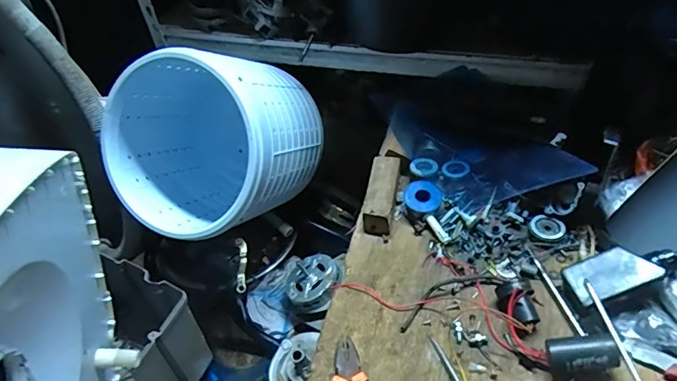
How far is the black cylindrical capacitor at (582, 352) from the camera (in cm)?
48.2
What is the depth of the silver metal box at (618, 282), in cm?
53.2
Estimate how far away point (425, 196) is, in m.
0.659
